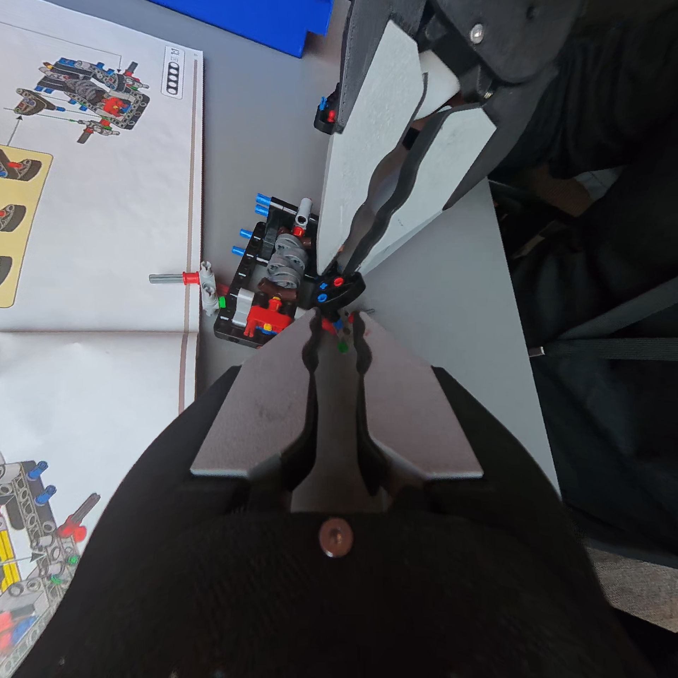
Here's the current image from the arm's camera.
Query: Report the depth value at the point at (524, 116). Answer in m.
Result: 0.132 m
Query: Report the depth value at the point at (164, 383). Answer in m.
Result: 0.131 m
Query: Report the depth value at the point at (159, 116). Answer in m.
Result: 0.202 m
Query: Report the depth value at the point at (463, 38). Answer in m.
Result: 0.112 m
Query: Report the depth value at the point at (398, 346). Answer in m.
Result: 0.105 m
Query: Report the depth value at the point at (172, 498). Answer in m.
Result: 0.059 m
